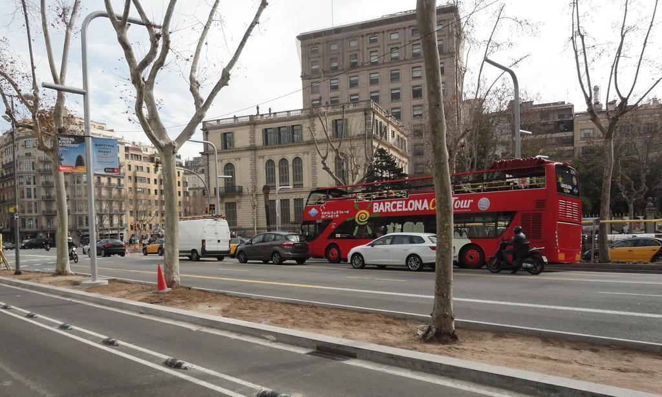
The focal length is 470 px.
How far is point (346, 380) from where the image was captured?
5246 millimetres

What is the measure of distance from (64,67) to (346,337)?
1576cm

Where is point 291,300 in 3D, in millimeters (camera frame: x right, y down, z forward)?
(-923, 2365, 10922)

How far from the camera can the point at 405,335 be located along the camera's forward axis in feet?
23.0

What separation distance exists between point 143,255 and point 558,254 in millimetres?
31241

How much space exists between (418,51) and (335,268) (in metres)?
54.5

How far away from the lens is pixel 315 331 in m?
7.45

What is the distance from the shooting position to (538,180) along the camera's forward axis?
1702cm

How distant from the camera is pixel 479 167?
1715 inches

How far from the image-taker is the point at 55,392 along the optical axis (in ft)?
16.5

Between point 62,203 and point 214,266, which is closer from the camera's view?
point 62,203

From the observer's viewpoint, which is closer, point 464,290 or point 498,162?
point 464,290

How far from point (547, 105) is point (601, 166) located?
1115 inches

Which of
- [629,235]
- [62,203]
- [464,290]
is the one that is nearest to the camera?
[464,290]

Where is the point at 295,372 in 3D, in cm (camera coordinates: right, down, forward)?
(-42, 206, 559)

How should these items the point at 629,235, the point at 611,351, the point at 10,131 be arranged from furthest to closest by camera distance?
the point at 629,235, the point at 10,131, the point at 611,351

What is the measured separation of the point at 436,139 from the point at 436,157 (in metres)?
0.25

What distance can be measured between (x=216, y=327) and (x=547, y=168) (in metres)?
13.3

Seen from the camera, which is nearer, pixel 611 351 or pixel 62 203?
pixel 611 351

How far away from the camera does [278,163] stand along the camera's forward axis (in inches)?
2441

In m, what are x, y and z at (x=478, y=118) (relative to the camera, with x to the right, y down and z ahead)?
(7.93, -4.34, 25.36)

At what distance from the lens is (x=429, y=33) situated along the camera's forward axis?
6598mm

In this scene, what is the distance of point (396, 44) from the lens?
69.3 meters
